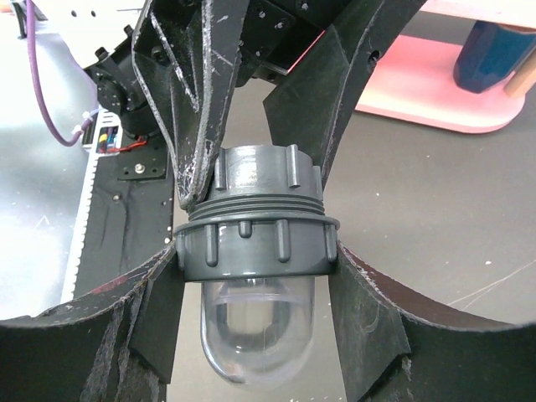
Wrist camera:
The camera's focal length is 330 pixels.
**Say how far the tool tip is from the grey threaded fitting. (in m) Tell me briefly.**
Estimated at 0.039 meters.

